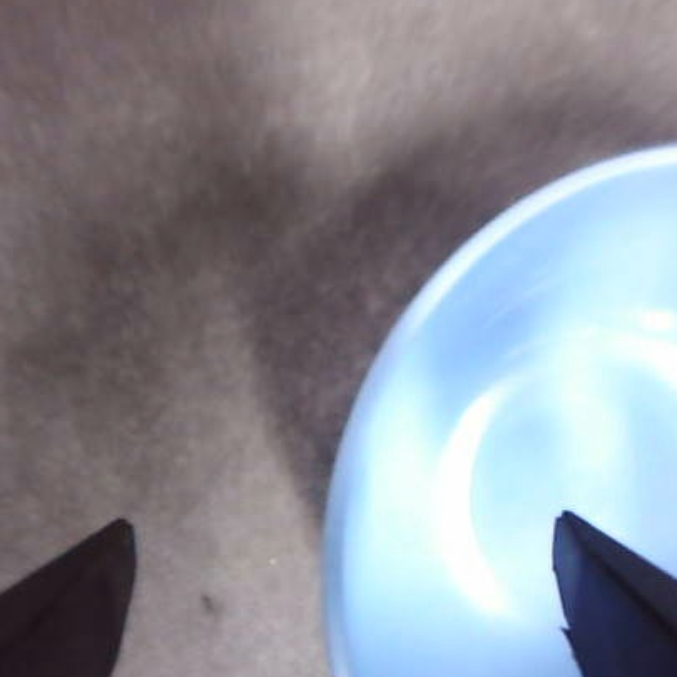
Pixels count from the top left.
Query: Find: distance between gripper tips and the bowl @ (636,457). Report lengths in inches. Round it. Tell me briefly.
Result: From the end effector fingertips to the bowl @ (636,457) it is 3 inches.
